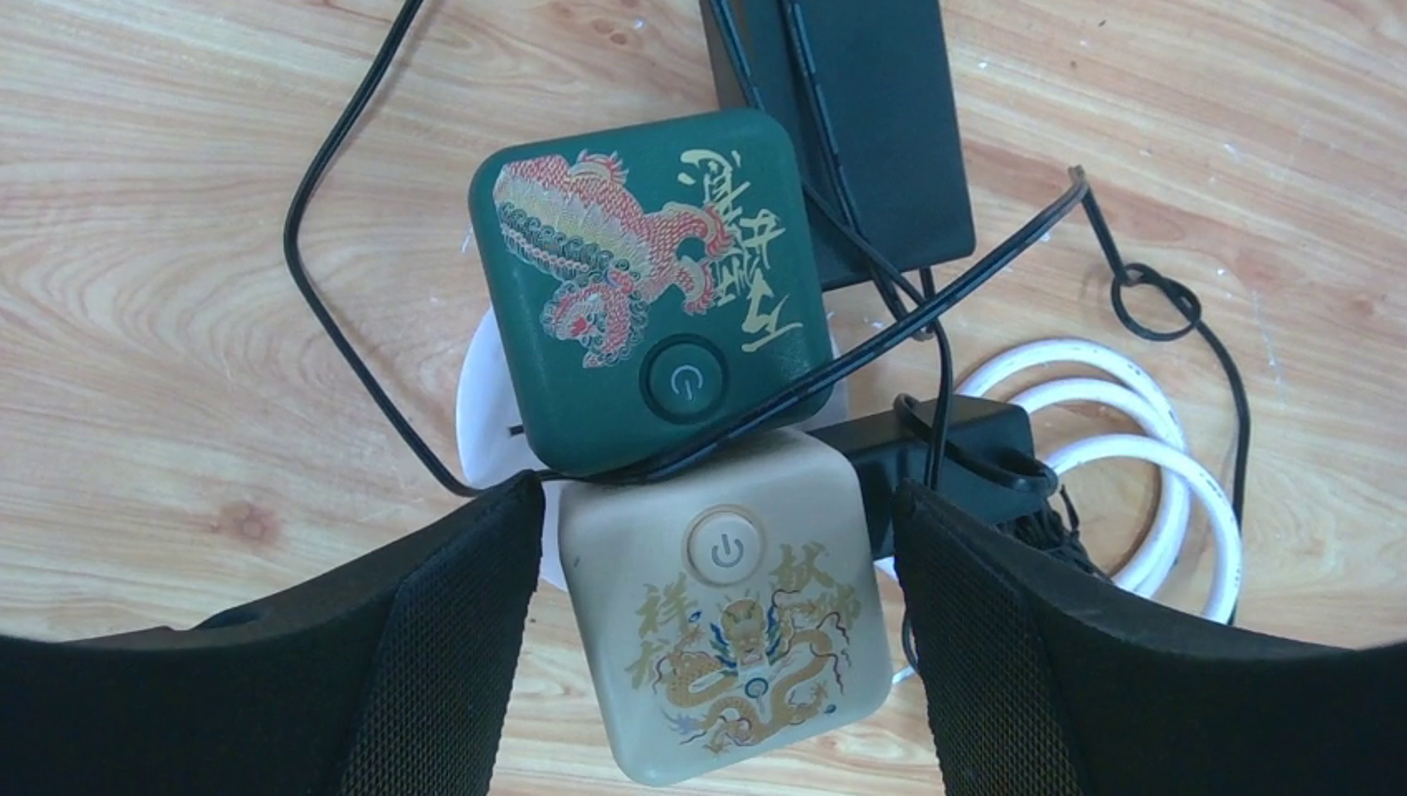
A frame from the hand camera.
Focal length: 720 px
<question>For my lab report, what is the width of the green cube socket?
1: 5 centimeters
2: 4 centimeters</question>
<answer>1: 5 centimeters</answer>
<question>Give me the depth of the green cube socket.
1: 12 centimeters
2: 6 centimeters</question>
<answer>1: 12 centimeters</answer>
